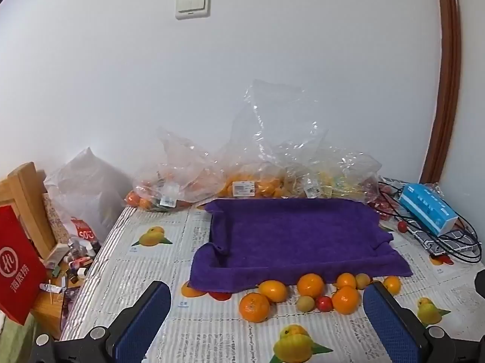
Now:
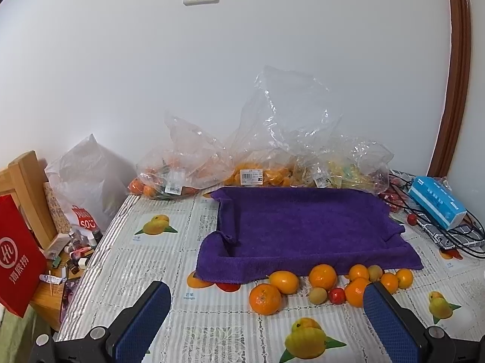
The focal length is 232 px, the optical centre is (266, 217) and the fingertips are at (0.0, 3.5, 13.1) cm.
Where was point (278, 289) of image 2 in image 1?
[267, 297]
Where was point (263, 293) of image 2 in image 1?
[252, 302]
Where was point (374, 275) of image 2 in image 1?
[362, 283]
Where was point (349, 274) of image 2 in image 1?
[337, 283]
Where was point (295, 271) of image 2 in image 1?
[284, 280]
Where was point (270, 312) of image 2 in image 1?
[259, 319]
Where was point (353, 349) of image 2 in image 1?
[339, 354]
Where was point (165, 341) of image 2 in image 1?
[160, 347]
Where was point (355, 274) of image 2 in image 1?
[342, 282]
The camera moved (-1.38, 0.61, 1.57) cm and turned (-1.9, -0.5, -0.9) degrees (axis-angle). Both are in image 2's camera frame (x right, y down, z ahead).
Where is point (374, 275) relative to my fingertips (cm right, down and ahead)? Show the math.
Match in image 1: (362, 283)
Lens distortion: too large to triangulate
Depth by eye ≈ 32.7 cm
Right of the camera ≈ 16.9 cm
Down from the camera ≈ 9.1 cm
From the fingertips = (right, down, depth) - fingertips = (16.9, 9.1, 32.7) - (0.0, 3.5, 13.1) = (16.9, 5.6, 19.6) cm
Would the fingertips close on that exact spot? no
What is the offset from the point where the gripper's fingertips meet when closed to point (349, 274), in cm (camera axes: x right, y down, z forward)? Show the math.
Match in image 1: (337, 283)
Lens distortion: too large to triangulate
Depth by eye ≈ 33.3 cm
Right of the camera ≈ 12.8 cm
Down from the camera ≈ 8.8 cm
From the fingertips = (right, down, depth) - fingertips = (12.8, 8.8, 33.3) - (0.0, 3.5, 13.1) = (12.8, 5.3, 20.2) cm
Would the fingertips close on that exact spot? no
